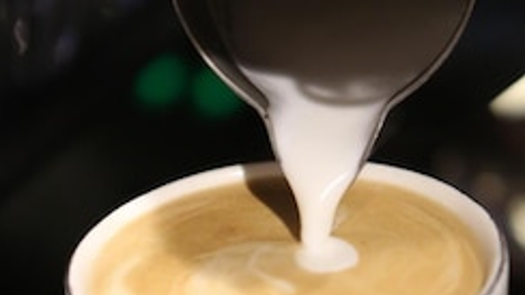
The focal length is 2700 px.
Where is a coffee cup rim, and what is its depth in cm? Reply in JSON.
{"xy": [237, 177], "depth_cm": 61.1}
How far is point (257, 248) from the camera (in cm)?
59.6
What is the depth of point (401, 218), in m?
0.595
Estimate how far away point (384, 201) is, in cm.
60.3
